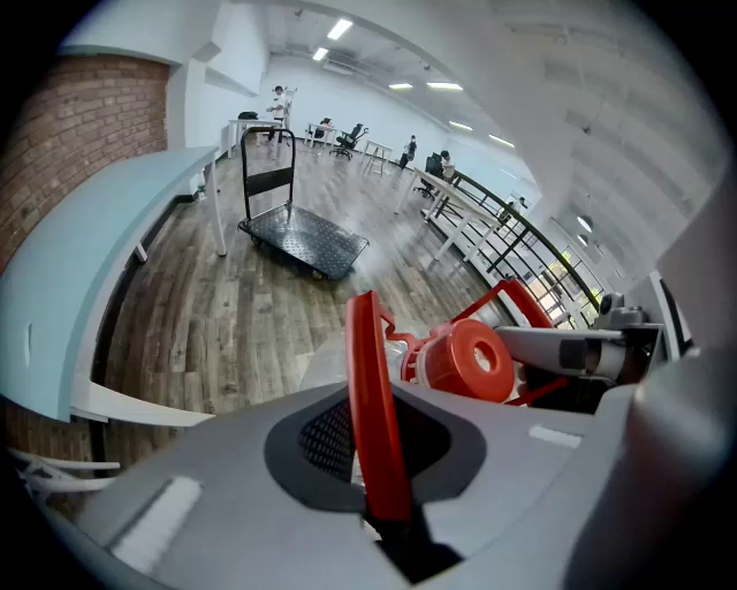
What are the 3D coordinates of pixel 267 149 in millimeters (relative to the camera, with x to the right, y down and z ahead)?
(-2377, -3481, 3094)

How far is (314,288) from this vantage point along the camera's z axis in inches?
45.54

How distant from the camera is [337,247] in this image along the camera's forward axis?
1.253 m

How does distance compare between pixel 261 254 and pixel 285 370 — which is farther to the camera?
pixel 261 254

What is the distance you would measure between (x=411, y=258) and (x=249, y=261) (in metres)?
1.536

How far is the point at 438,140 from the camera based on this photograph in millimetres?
5353

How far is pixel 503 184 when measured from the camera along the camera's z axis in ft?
15.045

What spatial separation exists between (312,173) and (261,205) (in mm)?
1622

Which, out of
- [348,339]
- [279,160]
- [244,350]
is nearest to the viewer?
[348,339]

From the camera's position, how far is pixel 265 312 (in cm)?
92.4

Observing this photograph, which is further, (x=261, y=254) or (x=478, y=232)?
(x=478, y=232)

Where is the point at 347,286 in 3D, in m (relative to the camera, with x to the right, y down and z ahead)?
(-0.147, -0.058, 1.272)

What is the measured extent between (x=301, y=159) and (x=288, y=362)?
410.5 centimetres

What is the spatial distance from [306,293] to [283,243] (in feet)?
1.231

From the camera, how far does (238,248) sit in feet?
3.699

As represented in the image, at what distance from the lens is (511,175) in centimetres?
422.9

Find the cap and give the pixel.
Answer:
(466, 360)

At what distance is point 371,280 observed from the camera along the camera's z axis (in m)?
1.403
